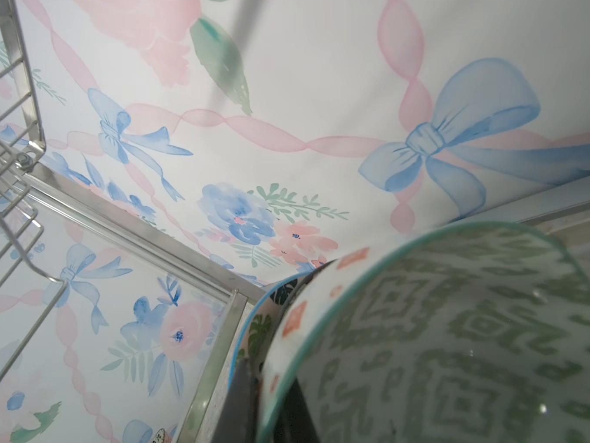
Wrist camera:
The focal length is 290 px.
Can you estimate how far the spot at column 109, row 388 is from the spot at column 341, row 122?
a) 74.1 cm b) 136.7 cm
a

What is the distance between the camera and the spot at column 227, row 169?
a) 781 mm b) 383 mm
b

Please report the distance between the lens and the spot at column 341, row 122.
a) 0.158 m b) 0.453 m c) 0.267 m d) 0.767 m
c

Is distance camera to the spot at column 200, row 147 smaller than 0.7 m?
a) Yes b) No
a

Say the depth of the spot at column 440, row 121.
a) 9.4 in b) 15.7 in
a

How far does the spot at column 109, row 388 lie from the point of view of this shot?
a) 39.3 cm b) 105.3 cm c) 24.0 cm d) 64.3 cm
d

